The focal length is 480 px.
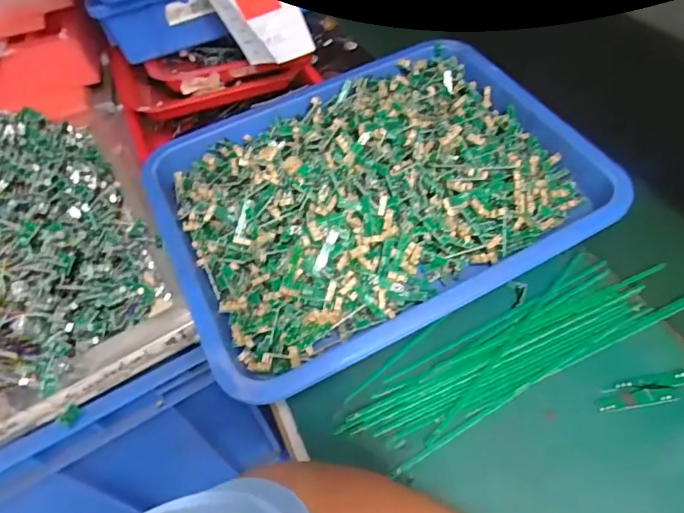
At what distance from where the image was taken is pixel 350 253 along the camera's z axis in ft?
1.486

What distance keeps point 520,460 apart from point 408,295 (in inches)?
6.39

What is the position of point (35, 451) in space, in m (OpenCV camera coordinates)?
(-0.279, 0.178, 0.448)

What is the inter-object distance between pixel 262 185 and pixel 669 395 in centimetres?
41.1

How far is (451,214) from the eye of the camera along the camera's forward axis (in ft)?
1.549

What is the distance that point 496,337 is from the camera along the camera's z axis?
44.3cm

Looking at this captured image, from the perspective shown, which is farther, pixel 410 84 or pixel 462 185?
pixel 410 84

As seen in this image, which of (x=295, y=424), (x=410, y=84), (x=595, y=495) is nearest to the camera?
(x=595, y=495)

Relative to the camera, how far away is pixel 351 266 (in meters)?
0.458

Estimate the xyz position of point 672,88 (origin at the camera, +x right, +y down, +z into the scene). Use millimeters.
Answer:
(526, -266, 759)

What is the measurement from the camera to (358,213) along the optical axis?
18.21 inches

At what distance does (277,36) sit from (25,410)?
432 millimetres

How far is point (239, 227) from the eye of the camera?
48.9 cm

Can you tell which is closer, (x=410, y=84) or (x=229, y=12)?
(x=229, y=12)

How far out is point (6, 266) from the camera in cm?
42.6

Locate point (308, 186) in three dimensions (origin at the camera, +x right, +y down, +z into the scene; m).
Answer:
(-0.032, -0.069, 0.477)

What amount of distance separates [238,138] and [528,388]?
0.423 m

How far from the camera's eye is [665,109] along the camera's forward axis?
77.7 centimetres

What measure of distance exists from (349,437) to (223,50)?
1.645ft

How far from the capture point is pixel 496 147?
1.703 feet

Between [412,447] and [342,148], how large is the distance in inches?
11.74

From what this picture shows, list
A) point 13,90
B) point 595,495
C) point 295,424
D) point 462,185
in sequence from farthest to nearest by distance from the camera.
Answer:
point 13,90 → point 462,185 → point 295,424 → point 595,495

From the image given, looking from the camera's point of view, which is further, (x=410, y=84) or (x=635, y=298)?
(x=410, y=84)
